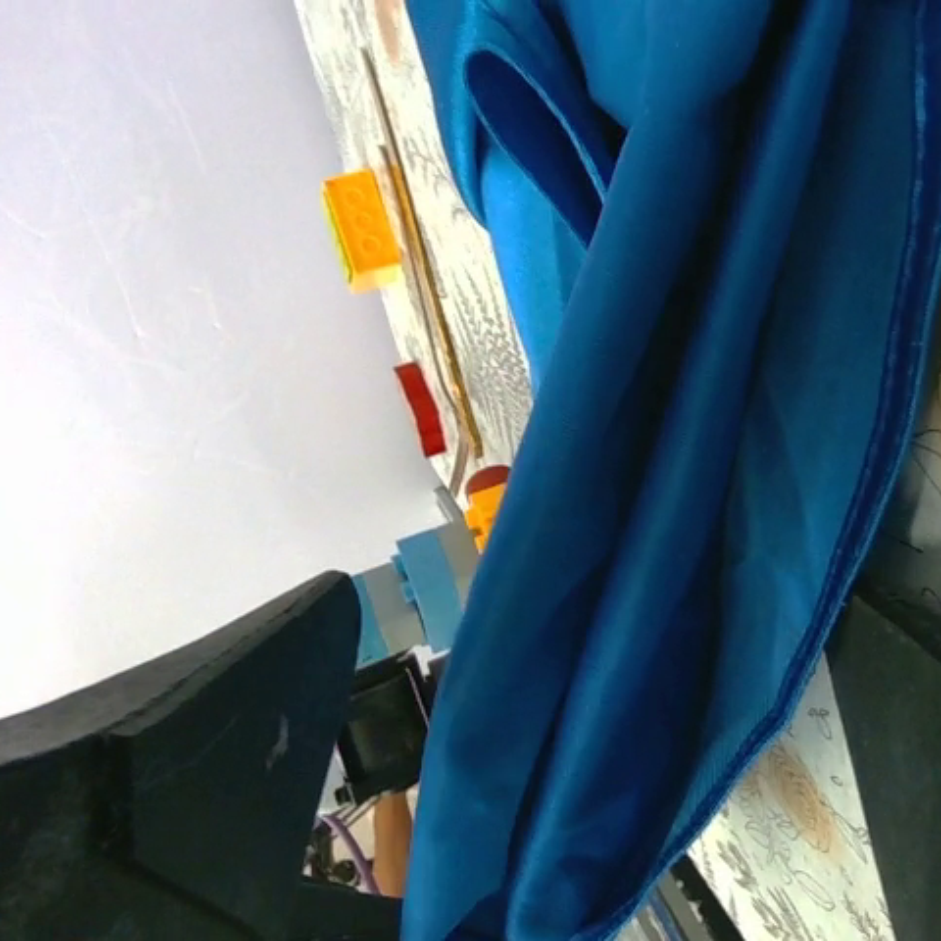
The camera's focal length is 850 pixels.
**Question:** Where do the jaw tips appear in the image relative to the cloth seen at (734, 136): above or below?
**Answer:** below

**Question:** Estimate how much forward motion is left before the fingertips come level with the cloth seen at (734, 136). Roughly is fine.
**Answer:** 25 millimeters

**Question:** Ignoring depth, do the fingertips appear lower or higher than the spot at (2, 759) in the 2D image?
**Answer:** higher

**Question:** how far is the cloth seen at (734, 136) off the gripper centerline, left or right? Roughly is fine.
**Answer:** right by 19 millimeters

